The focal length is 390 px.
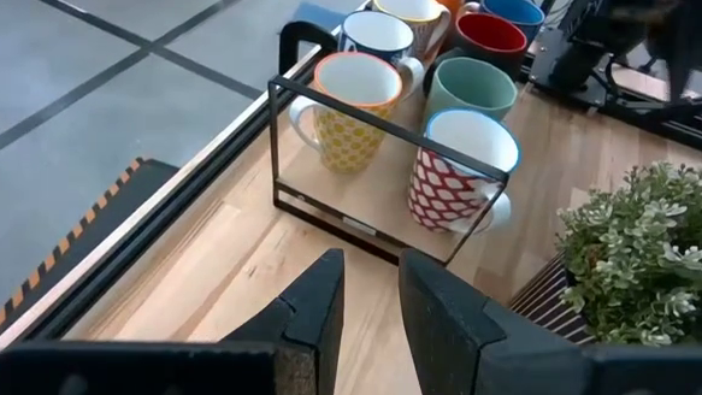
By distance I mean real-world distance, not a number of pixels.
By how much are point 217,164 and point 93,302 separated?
196 millimetres

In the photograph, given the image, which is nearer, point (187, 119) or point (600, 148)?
point (600, 148)

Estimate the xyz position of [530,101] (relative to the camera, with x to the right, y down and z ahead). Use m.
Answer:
(0.301, -0.161, 0.660)

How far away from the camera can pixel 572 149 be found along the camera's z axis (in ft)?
1.97

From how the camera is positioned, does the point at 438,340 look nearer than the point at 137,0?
Yes

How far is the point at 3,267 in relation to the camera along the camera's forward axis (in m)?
1.22

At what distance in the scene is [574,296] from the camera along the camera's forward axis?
279 millimetres

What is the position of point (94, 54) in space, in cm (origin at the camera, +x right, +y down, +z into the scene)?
(-130.1, -72.4, 192.6)

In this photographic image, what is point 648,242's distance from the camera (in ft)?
0.82

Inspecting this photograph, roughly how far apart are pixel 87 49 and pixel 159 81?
458 millimetres

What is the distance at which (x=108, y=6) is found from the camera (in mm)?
2198

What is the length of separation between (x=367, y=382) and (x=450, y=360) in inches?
12.56

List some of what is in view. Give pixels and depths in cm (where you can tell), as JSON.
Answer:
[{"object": "black-framed shelf", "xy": [275, 147], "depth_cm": 38.4}, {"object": "red patterned mug", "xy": [459, 170]}, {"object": "yellow patterned mug", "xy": [348, 142], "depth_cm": 39.9}, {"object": "green mug", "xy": [471, 93]}]

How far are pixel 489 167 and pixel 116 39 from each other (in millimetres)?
2349

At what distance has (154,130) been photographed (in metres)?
1.67

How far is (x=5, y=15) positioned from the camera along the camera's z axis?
2.02 metres

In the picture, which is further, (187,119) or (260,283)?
(187,119)

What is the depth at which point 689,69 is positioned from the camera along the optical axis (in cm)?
31.4
